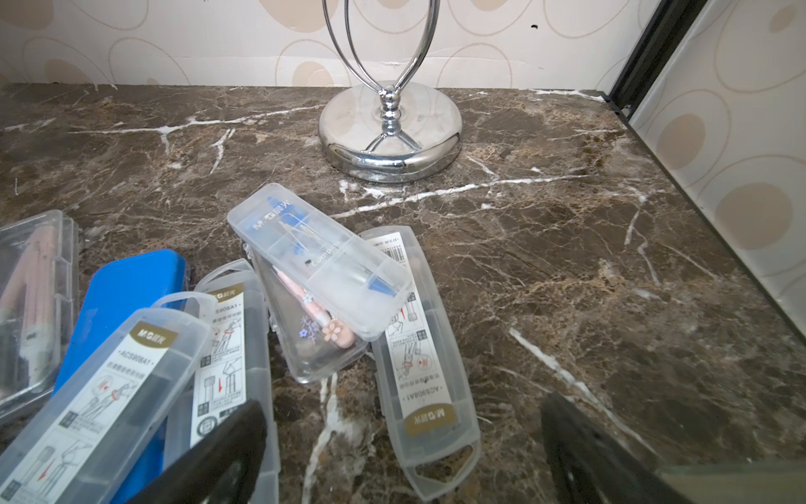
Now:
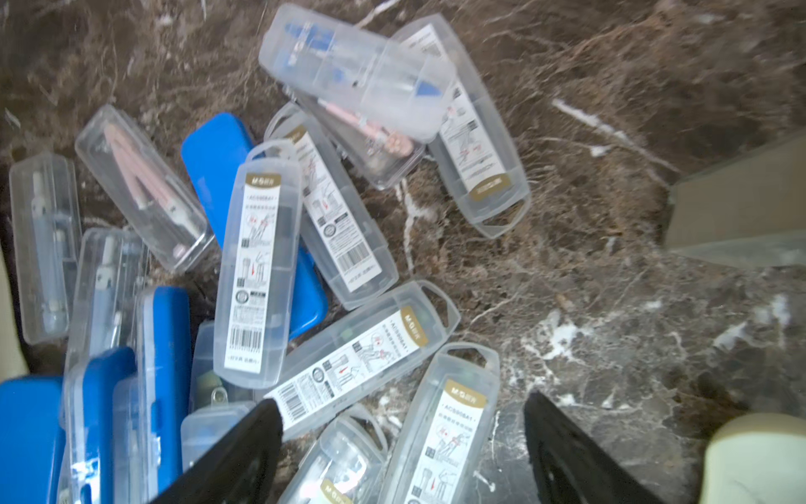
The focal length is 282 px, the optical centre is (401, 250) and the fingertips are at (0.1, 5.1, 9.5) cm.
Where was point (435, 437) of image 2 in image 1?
out of view
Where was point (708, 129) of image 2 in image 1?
[675, 406]
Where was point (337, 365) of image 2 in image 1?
out of view
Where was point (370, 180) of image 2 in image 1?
[292, 367]
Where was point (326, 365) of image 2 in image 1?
out of view
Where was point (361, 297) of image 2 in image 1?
out of view
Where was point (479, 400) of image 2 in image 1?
out of view
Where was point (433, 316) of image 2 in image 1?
out of view
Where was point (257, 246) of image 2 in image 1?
[80, 430]
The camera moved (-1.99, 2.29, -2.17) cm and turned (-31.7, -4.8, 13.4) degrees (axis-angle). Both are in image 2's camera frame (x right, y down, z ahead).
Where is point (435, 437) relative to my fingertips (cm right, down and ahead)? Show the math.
Match in image 1: out of view, so can't triangulate
Estimated depth ≈ 16.3 cm
Right of the camera ≈ 2.0 cm
Down from the camera ≈ 10.1 cm
From the fingertips = (right, down, depth) - fingertips = (2.0, 10.1, 16.3) - (0.1, 5.1, 9.5) = (1.9, 5.0, 6.8) cm
Would the fingertips close on that exact spot? no
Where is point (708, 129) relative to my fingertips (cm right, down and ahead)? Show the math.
Match in image 1: (675, 406)
Lens distortion: small, but non-square pixels can throw off triangulation
Estimated depth ≈ 16.9 cm
Right of the camera ≈ 18.5 cm
Down from the camera ≈ -6.7 cm
From the fingertips = (right, down, depth) - fingertips = (18.5, -6.7, 16.9) - (0.1, 5.1, 9.5) = (18.4, -11.8, 7.4) cm
Would the fingertips close on that exact spot? no
